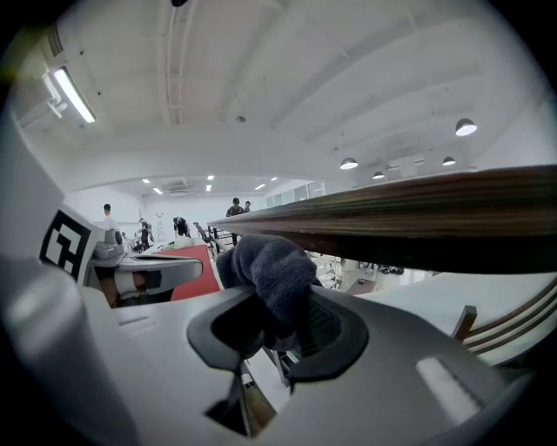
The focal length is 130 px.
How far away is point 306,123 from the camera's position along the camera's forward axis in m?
3.320

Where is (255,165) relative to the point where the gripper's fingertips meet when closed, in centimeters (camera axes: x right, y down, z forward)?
(-66.2, -154.0, 335.9)

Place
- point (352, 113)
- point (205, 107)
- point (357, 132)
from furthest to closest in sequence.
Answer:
point (357, 132) > point (352, 113) > point (205, 107)

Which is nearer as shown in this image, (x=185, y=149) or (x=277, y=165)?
(x=185, y=149)

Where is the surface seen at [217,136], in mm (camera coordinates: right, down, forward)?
(-1522, -2008, 2724)

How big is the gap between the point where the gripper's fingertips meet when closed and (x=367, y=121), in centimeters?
492.3

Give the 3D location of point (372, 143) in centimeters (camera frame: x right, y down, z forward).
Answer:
(356.5, -287.6, 398.6)

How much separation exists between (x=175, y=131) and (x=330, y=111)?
3.873m

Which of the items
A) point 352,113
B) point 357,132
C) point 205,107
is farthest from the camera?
point 357,132

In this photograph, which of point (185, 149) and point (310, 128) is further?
point (310, 128)

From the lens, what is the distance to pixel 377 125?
120.81 inches

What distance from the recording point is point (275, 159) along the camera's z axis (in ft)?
12.402

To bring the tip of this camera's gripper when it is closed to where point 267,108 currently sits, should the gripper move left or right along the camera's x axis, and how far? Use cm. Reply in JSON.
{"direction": "left", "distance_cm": 28.9}

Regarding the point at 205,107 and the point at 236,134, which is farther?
the point at 236,134

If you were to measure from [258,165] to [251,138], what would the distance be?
0.781m

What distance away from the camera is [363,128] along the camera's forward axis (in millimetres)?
3321

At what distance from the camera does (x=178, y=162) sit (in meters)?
2.352

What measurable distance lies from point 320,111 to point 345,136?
4.951 ft

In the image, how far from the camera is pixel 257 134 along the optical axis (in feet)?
10.841

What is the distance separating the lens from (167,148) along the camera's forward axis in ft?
7.068

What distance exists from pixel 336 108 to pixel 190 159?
385.9cm

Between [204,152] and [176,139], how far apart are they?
0.724 metres

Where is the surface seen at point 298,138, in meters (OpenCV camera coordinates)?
(0.655, -2.718, 4.007)

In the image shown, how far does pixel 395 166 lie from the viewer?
4158 mm

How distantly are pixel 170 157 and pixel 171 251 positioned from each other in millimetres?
2422

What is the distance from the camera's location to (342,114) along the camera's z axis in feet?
9.459
